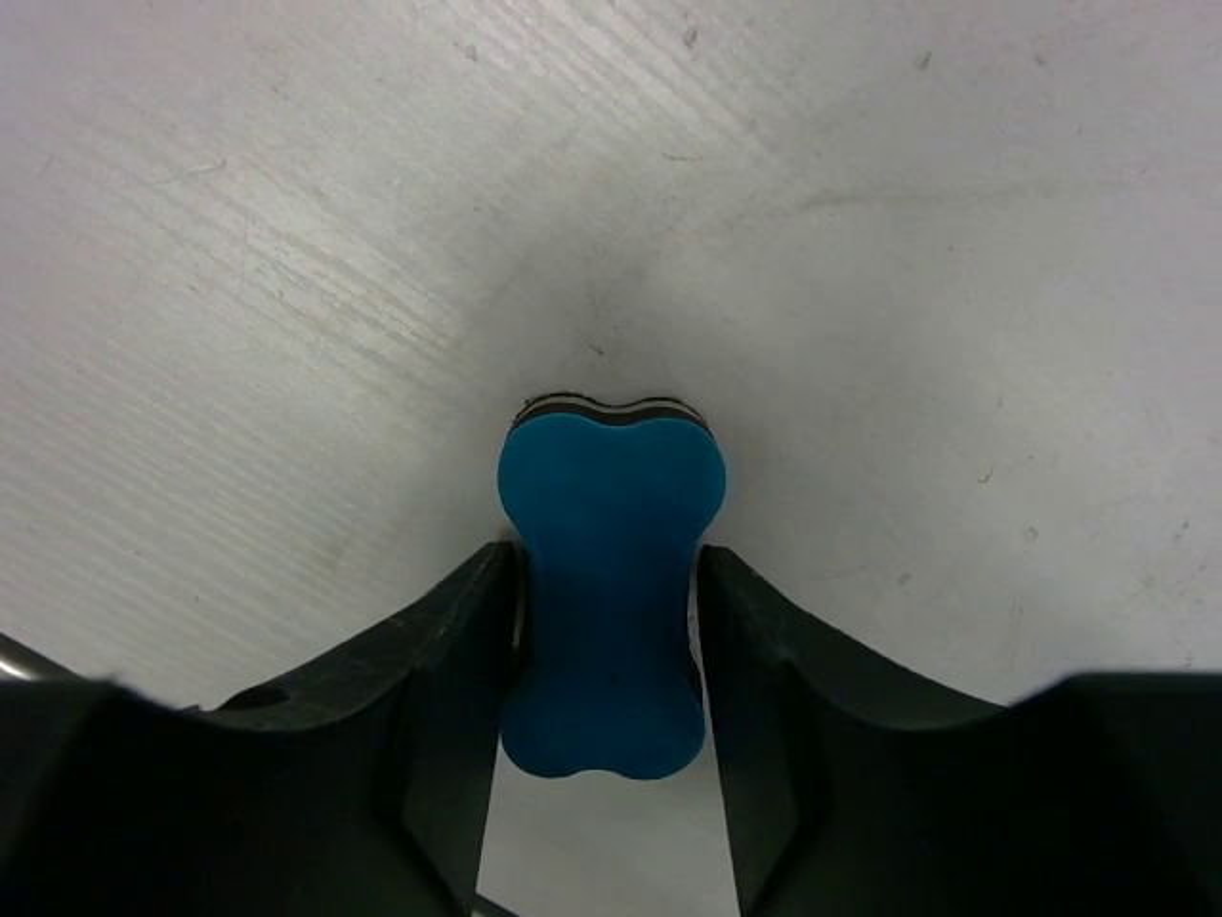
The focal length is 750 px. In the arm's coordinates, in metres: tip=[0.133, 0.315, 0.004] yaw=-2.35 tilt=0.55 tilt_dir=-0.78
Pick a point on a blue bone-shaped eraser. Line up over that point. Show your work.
Blue bone-shaped eraser: pixel (611, 501)
Where the gripper would land: (592, 550)
Gap right in the picture ≈ 0.004 m
Gap up in the picture ≈ 0.018 m
Picture right, in the arm's axes = (cos(yaw), sin(yaw)) = (cos(-2.35), sin(-2.35)) = (-0.703, -0.711)
Picture up, in the arm's axes = (-sin(yaw), cos(yaw)) = (0.711, -0.703)
Move = gap right · picture right + gap up · picture up = 0.004 · (-0.703, -0.711) + 0.018 · (0.711, -0.703) = (0.010, -0.015) m
Target = tip + move = (0.133, 0.315) + (0.010, -0.015) = (0.143, 0.300) m
Distance to move = √(0.010² + (-0.015)²) = 0.018 m
Lined up already (within 0.02 m)? 0.018 < 0.02, so yes
